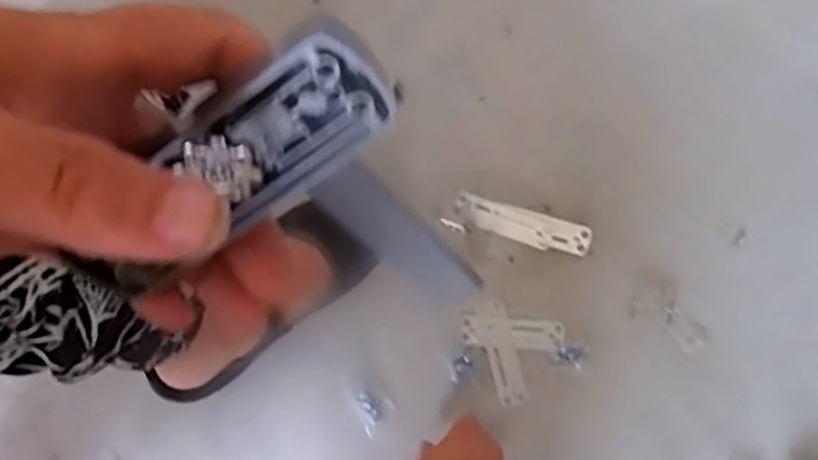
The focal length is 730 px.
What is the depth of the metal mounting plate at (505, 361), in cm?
66.7
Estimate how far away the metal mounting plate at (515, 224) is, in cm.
68.8
